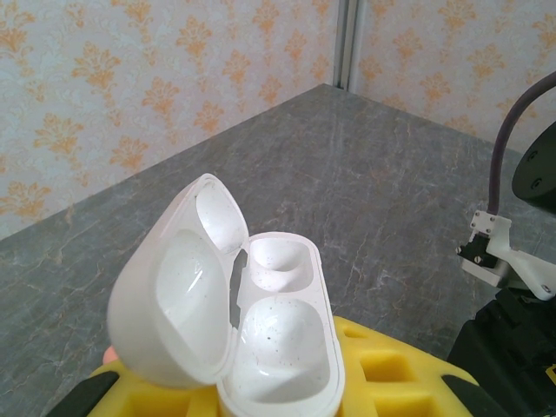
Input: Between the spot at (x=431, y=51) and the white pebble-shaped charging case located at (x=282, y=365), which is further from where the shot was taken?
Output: the spot at (x=431, y=51)
